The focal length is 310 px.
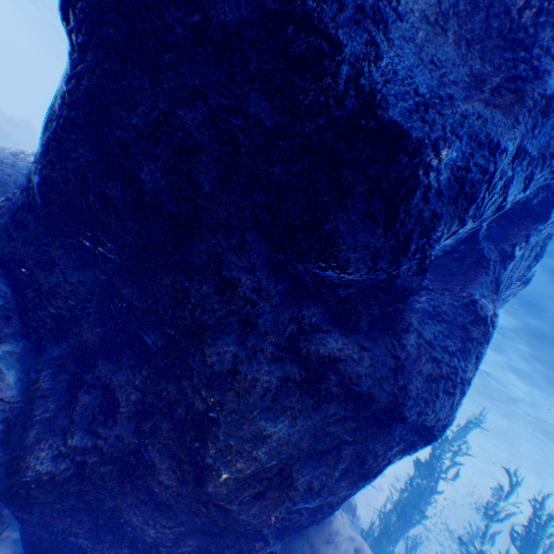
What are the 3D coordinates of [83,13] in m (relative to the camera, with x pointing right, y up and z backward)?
(-1.61, 2.21, -2.77)

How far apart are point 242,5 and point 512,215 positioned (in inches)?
167

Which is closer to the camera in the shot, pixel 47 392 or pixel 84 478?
pixel 84 478

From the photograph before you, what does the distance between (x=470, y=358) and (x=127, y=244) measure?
4.33 m

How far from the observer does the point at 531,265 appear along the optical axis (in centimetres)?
554

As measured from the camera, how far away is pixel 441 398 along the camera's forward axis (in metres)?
3.67

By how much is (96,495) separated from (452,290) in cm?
511

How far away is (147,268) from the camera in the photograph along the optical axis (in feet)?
11.6

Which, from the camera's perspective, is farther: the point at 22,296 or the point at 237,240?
the point at 22,296

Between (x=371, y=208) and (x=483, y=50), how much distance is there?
207 cm

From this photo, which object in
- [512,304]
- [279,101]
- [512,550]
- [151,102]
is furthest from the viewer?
[512,550]

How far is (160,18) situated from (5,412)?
4.10 m

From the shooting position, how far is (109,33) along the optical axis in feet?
9.06

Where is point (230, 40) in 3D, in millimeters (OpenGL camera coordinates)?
(-372, 1919, -2620)

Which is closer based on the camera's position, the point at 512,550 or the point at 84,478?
the point at 84,478

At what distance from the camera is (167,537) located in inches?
152

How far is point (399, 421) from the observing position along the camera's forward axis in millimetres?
3552

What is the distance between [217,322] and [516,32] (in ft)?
13.6

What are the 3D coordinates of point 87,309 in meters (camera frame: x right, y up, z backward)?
(-2.29, -0.40, -3.92)

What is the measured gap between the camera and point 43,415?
12.2 feet

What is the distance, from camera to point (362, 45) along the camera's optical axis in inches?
98.9

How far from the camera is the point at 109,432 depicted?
146 inches

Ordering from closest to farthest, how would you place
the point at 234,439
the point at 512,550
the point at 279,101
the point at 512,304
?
the point at 279,101 → the point at 234,439 → the point at 512,304 → the point at 512,550
